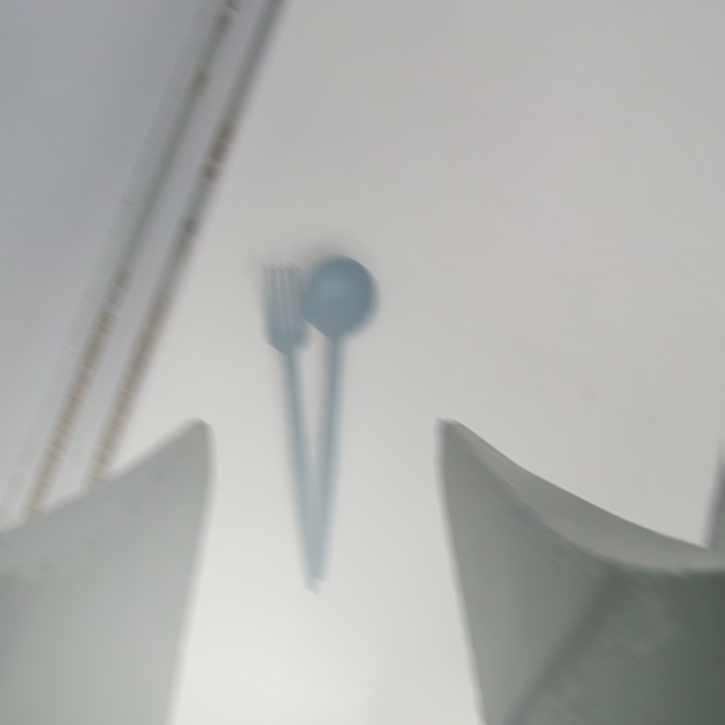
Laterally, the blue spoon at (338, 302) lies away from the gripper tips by 6 mm to the right.
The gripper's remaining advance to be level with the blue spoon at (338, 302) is 158 mm.
